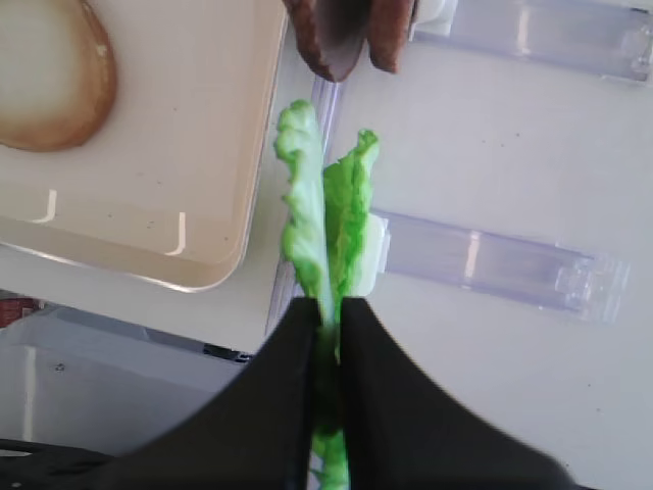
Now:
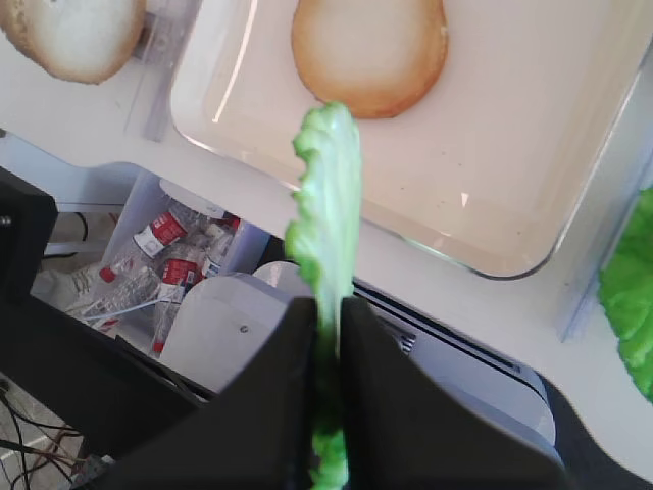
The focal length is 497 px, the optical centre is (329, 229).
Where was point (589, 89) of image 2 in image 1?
[254, 92]
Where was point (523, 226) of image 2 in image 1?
[229, 232]
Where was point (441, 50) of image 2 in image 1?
[103, 72]
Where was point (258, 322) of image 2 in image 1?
[73, 357]
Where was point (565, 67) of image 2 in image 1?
[230, 74]
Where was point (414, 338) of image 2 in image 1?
hidden
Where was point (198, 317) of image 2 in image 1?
[7, 368]
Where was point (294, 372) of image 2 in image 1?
on the gripper
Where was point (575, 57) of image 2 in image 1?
[236, 62]
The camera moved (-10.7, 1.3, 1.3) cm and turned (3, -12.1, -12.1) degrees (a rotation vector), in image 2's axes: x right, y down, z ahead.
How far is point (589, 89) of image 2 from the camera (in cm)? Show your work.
Same point in image 1: (254, 92)
Lens distortion: small
Corrected for the turn = (254, 92) rotated by (-3, 12.1, 12.1) degrees = (386, 119)
Disparity in x = 386 - 589 = -203 px
Pixels from centre = 386 - 329 = 57 px
Depth = (focal length · move right - pixels from centre · move ahead) / disparity = (497 · (-10.7) - 57 · 1.3) / (-203) = (-5317.9 - 74.1) / (-203) = -5392 / (-203) = 26.6 cm
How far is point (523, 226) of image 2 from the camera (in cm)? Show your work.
Same point in image 1: (229, 232)
Lens distortion: small
Corrected for the turn = (229, 232) rotated by (-3, 12.1, 12.1) degrees = (333, 248)
Disparity in x = 333 - 523 = -190 px
Pixels from centre = 333 - 329 = 4 px
Depth = (focal length · move right - pixels from centre · move ahead) / disparity = (497 · (-10.7) - 4 · 1.3) / (-190) = (-5317.9 - 5.2) / (-190) = -5323.1 / (-190) = 28.0 cm
